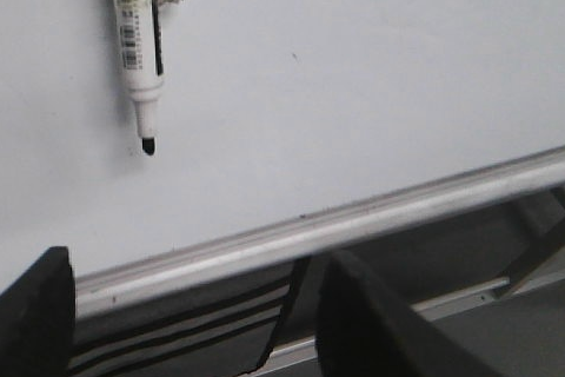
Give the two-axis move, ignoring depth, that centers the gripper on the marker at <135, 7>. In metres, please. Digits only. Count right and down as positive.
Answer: -0.019, -0.041
